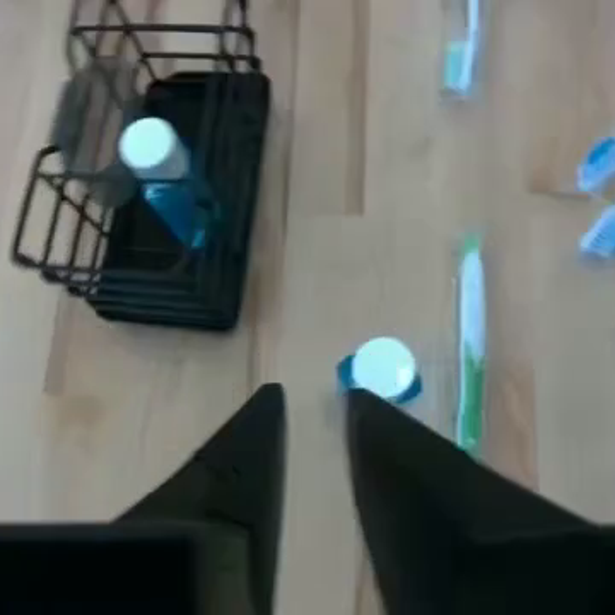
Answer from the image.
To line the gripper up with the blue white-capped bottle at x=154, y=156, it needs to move 59 mm left.
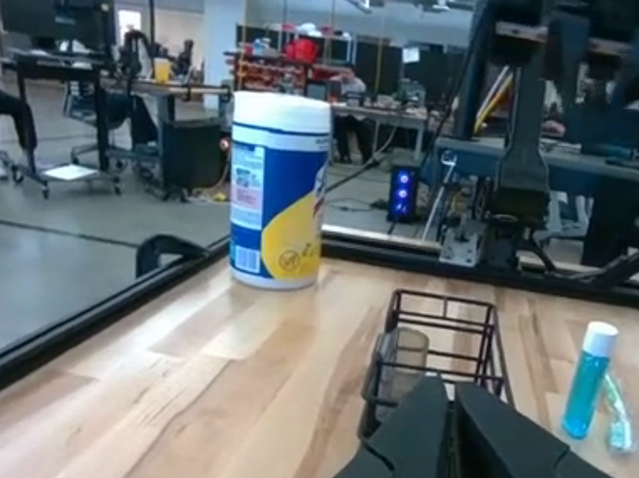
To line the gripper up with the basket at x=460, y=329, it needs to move 49 mm right.
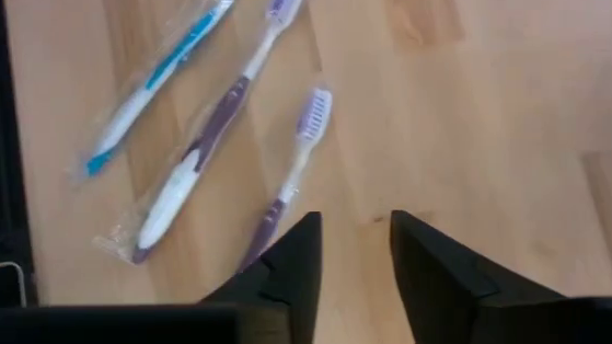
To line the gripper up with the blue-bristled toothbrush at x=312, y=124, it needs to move 20 mm left.
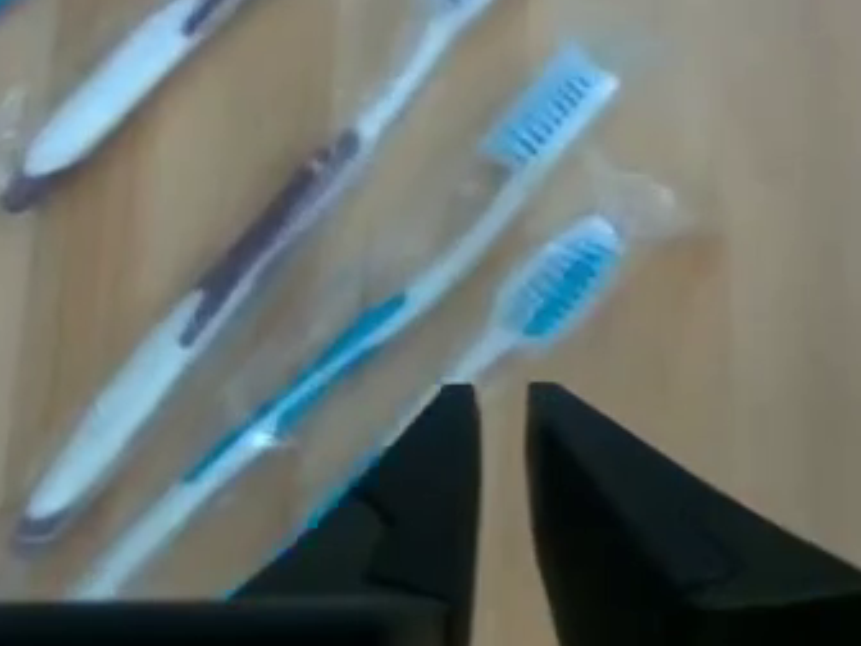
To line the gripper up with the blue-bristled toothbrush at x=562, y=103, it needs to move 16 mm right.
